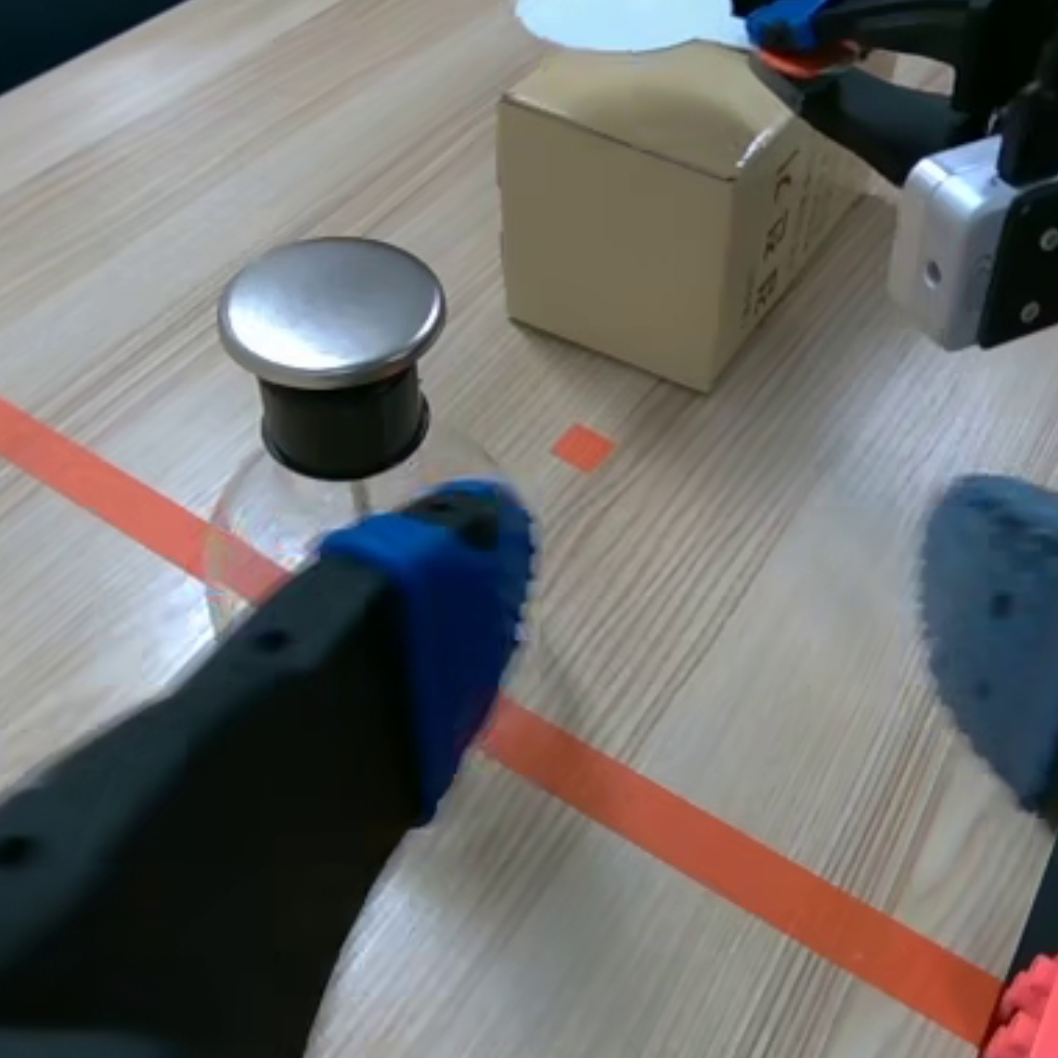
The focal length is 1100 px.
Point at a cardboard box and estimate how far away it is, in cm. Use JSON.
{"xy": [672, 199], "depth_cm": 38.6}
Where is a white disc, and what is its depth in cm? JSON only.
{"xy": [597, 4], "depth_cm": 36.0}
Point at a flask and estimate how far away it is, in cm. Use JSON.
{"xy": [332, 321], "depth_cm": 23.9}
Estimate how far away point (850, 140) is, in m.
0.332
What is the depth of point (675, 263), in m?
0.405
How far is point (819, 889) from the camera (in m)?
0.317
